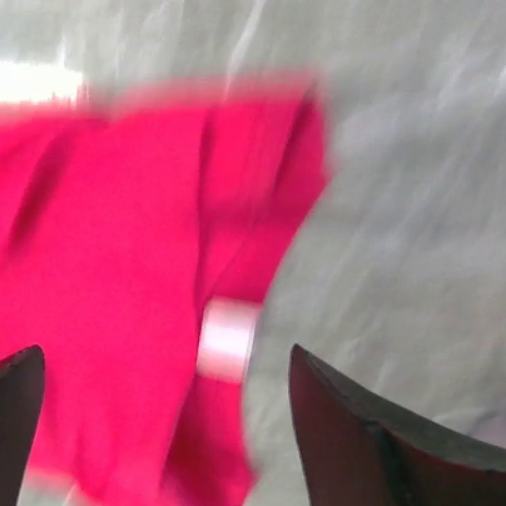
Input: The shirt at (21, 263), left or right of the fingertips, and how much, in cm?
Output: left: 7.8 centimeters
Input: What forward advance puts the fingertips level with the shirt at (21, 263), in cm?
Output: 9.4 centimeters
